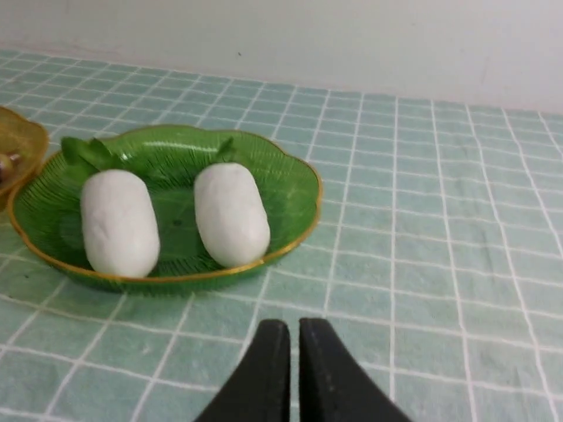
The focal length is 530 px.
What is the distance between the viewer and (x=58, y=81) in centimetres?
74.4

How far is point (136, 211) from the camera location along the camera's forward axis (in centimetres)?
40.2

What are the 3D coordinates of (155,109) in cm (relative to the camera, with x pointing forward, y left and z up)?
(68.2, 16.1, 12.9)

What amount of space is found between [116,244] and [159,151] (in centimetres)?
17.9

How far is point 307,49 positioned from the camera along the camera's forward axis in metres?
0.753

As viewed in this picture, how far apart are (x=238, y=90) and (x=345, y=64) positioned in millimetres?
156

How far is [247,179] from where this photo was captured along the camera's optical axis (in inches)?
17.62

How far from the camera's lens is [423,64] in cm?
73.6

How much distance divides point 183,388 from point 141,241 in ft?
0.372

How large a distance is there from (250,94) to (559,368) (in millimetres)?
522

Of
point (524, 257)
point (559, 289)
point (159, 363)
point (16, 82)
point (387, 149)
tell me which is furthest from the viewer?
point (16, 82)

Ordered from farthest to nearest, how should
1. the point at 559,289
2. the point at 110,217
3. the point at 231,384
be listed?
the point at 559,289, the point at 110,217, the point at 231,384

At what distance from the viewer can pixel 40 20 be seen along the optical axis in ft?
2.634

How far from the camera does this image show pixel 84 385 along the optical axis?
324mm

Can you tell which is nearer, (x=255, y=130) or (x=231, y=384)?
(x=231, y=384)

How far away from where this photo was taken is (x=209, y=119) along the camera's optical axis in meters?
0.666

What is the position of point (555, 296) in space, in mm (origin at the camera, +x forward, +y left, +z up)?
(419, -214, -67)

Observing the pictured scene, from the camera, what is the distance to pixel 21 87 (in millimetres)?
722

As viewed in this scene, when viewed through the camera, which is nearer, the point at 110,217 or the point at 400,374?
the point at 400,374

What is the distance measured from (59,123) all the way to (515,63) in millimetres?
584

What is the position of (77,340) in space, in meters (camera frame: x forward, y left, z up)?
(0.354, 0.136, -0.087)

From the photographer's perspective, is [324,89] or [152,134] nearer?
[152,134]

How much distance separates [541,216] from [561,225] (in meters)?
0.019
